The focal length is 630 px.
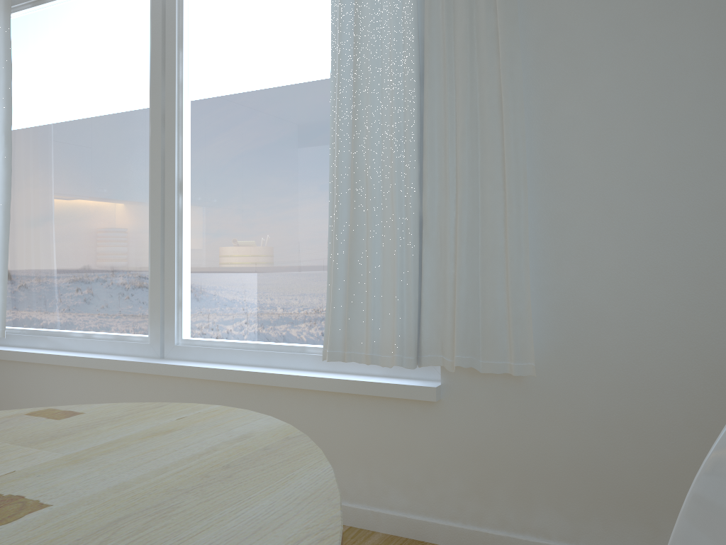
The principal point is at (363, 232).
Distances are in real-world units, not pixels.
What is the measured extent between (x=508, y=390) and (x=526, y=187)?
67 cm

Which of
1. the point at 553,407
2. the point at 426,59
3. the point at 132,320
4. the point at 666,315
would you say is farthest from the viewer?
the point at 132,320

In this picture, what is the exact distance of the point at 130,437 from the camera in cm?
90

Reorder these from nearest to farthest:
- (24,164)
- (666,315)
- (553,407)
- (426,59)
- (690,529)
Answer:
(690,529), (666,315), (553,407), (426,59), (24,164)

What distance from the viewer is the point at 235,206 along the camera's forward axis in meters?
2.74

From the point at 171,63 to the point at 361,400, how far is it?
5.75 ft

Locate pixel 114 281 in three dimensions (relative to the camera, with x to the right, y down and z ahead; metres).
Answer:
(-1.21, 0.24, 3.06)

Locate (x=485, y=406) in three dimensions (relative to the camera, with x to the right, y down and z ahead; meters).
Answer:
(0.41, 0.59, 2.12)

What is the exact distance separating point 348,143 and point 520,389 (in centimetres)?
106

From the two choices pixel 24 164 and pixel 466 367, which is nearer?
pixel 466 367

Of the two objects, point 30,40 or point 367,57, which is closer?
point 367,57

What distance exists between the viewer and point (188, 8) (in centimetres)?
291

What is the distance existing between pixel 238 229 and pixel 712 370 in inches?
72.8

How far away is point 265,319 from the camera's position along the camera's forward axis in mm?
2650

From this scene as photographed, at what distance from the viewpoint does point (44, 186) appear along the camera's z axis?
3326 millimetres

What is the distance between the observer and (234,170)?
2.75 metres

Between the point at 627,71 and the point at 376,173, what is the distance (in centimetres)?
87

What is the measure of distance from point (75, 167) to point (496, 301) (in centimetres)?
232

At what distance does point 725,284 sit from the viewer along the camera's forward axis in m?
1.81

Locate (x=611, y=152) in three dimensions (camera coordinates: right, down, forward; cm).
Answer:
(78, -25, 196)

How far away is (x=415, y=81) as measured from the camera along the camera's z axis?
2172 millimetres

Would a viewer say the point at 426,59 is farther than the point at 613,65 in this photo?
Yes

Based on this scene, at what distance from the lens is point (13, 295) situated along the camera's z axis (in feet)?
11.2
